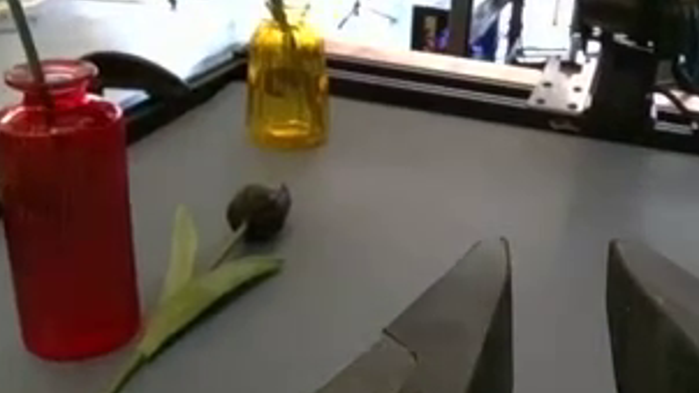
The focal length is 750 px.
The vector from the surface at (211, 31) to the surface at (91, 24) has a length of 0.531 metres.
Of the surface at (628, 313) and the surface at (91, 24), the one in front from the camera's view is the surface at (628, 313).
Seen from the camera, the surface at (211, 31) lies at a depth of 3.595 metres.
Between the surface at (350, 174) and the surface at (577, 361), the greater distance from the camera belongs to the surface at (350, 174).
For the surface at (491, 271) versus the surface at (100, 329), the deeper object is the surface at (100, 329).
